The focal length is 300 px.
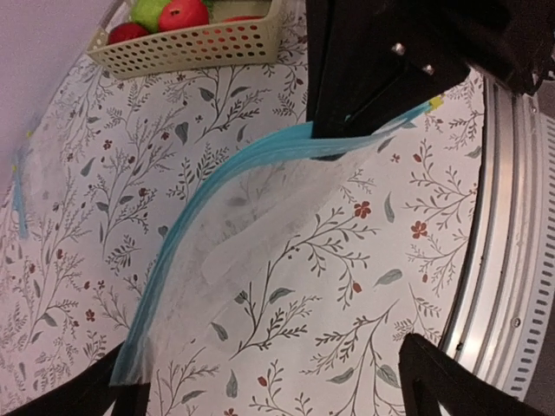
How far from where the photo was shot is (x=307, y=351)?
0.855 ft

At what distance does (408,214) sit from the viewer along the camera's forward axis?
28.1cm

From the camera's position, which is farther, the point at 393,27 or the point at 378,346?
the point at 378,346

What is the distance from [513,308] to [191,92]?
47.3 centimetres

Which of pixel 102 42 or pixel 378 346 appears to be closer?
pixel 378 346

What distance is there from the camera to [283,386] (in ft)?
0.832

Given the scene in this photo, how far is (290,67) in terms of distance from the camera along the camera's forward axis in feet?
1.164

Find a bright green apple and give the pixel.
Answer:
(149, 9)

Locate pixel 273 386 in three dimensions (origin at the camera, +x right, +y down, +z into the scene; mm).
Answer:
(-1, 181, 255)

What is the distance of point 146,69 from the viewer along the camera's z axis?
382 mm

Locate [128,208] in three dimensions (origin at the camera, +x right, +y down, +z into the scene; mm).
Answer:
(-181, 6, 337)

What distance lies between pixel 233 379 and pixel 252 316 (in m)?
0.071

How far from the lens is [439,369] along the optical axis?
6.6 centimetres

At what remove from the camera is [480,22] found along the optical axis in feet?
0.235

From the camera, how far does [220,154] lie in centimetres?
33.4

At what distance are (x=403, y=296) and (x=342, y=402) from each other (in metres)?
0.121

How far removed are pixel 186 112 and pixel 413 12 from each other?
1.111ft
